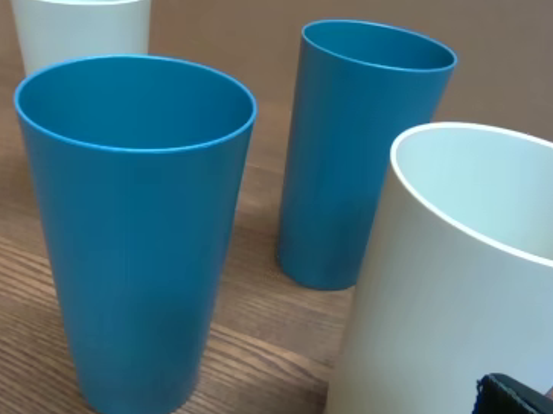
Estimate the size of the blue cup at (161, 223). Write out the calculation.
Physical size ≈ 16.5 cm
Edge pixels: (125, 55), (196, 380)
Size in pixels = √((196 - 125)² + (380 - 55)²) = 333 px
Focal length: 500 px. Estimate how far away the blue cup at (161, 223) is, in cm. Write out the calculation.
Depth = focal length · physical size / size in pixels = 500 · 16.5 / 333 = 24.8 cm
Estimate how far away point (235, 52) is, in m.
0.611
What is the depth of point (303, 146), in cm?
30.7
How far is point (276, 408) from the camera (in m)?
0.273
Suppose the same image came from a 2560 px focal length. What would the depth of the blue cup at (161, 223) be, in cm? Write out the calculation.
Depth = focal length · physical size / size in pixels = 2560 · 16.5 / 333 = 126.8 cm
